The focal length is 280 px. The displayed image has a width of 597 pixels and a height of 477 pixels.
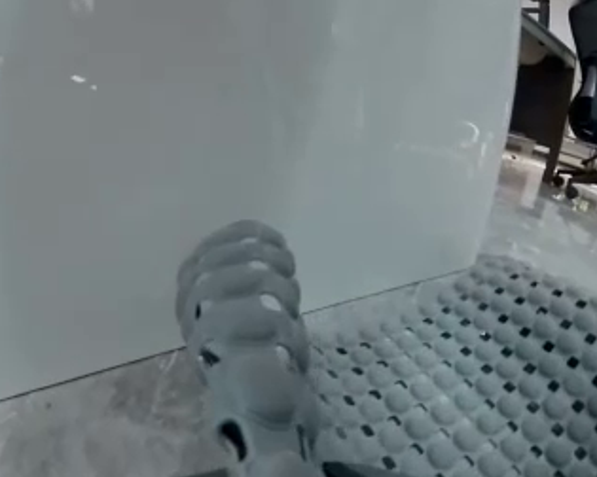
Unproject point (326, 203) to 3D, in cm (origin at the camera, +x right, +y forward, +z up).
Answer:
(2.5, 26.1, 3.2)

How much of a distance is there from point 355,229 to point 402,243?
71 mm

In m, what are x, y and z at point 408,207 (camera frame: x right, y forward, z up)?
(0.115, 0.302, 0.036)

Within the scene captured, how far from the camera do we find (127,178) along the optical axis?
19.0cm

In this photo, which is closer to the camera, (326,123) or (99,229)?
(99,229)

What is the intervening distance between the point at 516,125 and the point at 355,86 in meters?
1.945

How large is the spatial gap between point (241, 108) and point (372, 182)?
5.23 inches

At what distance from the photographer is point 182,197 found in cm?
21.0

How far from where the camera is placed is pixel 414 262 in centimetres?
33.8

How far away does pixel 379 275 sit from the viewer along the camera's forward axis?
322mm

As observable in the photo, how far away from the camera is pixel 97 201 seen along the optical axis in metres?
0.185

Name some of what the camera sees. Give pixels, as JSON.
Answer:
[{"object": "bathtub", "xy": [76, 125]}]

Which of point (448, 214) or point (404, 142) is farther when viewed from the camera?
point (448, 214)

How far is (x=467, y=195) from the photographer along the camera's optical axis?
336 millimetres

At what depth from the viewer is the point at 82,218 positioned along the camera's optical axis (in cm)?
18.3

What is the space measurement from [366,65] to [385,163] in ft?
0.286

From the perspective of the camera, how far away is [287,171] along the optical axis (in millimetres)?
236

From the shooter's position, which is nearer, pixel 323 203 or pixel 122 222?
pixel 122 222
